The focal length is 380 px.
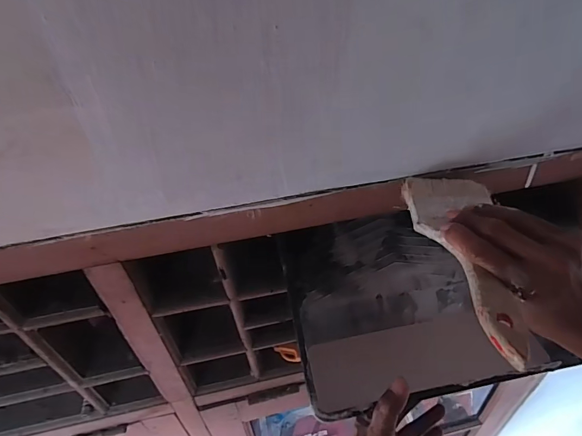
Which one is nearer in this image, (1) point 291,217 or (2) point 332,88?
(2) point 332,88

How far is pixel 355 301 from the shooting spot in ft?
1.46

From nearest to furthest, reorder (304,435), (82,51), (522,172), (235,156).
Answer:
1. (82,51)
2. (235,156)
3. (522,172)
4. (304,435)

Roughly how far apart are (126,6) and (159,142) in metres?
0.09

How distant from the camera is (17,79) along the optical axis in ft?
0.83

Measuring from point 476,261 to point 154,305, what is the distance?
332mm

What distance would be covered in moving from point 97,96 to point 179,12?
82mm

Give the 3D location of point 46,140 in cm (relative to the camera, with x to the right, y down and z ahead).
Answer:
(-17.8, -5.6, 28.1)

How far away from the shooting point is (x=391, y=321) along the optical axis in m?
0.45

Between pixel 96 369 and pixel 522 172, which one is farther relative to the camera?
pixel 96 369

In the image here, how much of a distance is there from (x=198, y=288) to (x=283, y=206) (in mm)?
158

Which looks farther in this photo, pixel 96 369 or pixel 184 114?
pixel 96 369

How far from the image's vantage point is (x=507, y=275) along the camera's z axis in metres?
0.26

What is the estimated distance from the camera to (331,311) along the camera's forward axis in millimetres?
439

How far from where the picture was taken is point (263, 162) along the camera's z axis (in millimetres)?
323

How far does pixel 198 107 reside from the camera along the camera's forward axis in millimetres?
286

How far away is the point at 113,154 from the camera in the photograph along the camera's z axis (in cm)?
29.6

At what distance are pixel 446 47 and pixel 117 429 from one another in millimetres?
657

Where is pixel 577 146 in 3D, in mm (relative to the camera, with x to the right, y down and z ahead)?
(296, -73, 383)

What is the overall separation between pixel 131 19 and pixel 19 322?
1.106 ft

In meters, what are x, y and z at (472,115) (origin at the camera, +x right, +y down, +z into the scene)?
(0.163, -0.092, 0.335)

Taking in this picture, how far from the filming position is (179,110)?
0.937ft

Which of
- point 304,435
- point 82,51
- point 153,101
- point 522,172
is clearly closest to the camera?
point 82,51
